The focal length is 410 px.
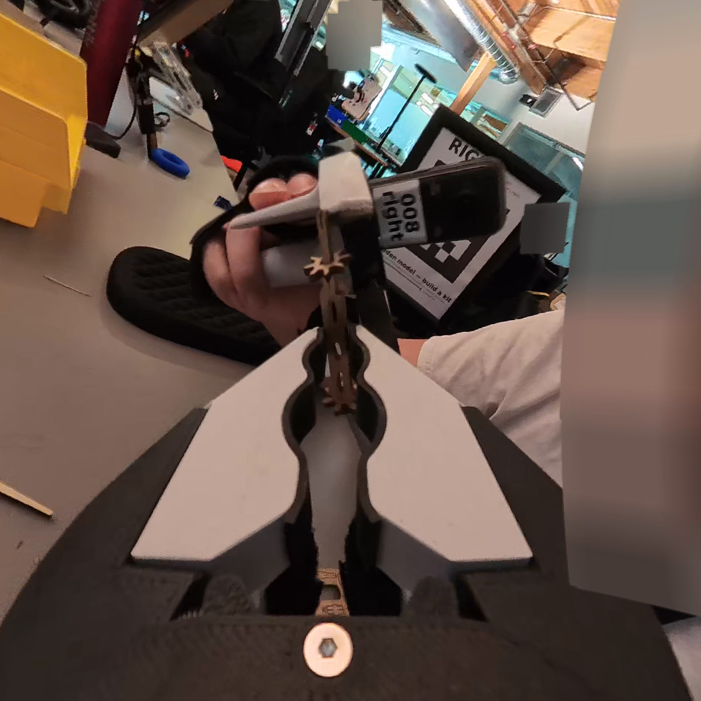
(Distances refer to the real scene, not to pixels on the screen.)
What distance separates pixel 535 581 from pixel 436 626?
0.019 metres

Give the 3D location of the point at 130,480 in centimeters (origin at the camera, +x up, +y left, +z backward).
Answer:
(-2.5, 4.2, -7.6)

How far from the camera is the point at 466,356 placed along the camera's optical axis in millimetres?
442

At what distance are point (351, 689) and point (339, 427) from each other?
348mm

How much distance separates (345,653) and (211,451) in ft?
0.152

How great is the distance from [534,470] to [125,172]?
0.627 metres

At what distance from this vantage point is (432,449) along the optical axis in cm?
8.3

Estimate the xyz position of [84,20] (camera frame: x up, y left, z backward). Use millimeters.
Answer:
(843, 684, -1064)

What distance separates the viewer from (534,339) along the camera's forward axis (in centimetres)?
41.3

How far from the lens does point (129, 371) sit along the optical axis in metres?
0.290

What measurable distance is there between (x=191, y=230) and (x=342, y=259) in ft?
1.597

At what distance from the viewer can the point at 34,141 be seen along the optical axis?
30.0 cm

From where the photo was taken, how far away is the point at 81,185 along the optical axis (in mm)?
451

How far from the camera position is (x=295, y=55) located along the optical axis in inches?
63.56

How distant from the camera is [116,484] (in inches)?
2.94

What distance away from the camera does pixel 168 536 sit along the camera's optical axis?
0.066 m

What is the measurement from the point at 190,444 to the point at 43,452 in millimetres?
186

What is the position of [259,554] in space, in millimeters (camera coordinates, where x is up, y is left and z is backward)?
(-34, 15, -66)
